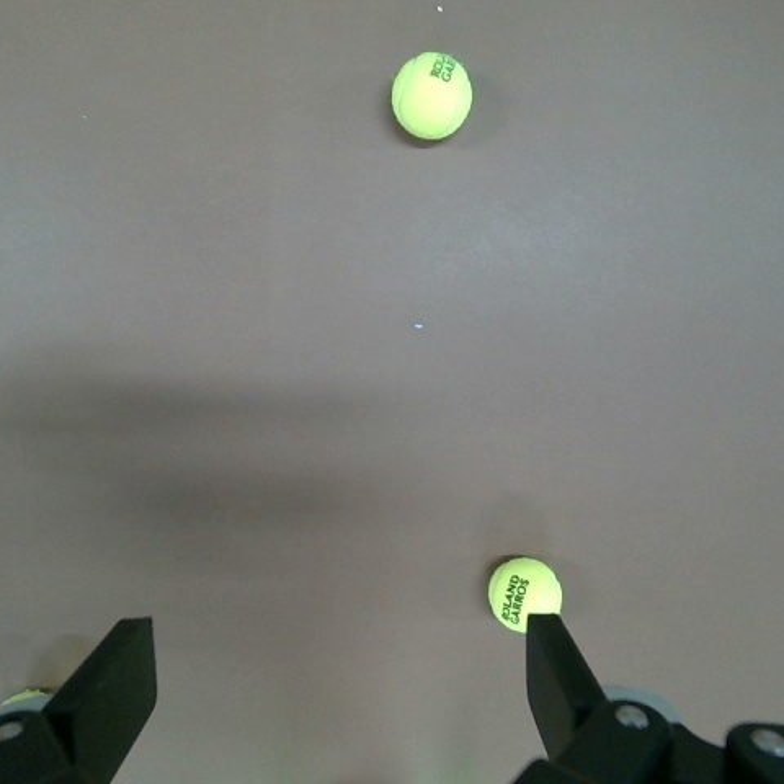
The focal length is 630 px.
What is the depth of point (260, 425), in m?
0.620
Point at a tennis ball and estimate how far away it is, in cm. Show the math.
Location: (432, 85)
Edges: (392, 96), (471, 96)
Apparent size = 471 - 392 = 79 px
Real size ~ 6.6 cm
Distance = focal length * real size / apparent size = 630 * 6.6 / 79 = 52.6 cm
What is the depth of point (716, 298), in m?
0.591
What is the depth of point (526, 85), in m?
0.567
